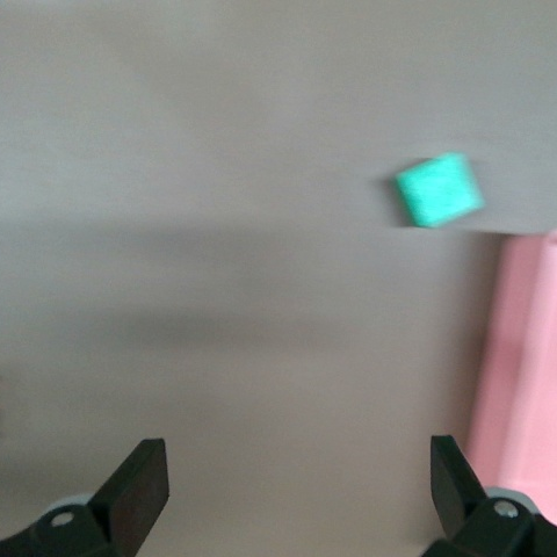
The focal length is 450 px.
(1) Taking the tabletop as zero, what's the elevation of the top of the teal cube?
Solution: 2.0 inches
